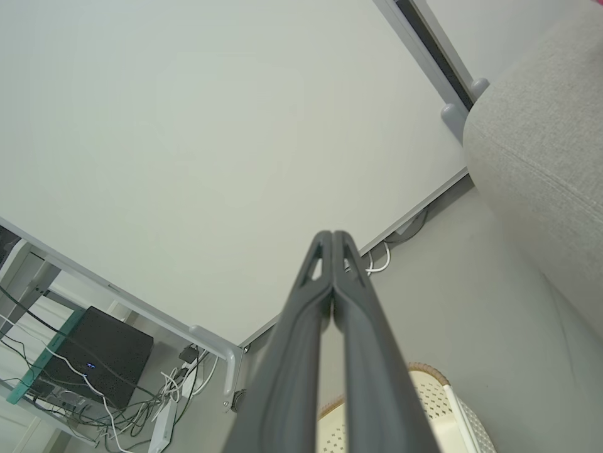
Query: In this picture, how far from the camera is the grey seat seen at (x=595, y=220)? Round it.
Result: Roughly 19 cm.
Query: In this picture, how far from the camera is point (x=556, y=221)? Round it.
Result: Roughly 23 cm.
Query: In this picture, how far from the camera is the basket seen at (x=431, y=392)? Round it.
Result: Roughly 43 cm.
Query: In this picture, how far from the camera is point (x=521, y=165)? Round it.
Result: Roughly 27 cm.
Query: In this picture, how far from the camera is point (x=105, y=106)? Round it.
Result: Roughly 67 cm.
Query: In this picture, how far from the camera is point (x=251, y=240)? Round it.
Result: Roughly 84 cm.
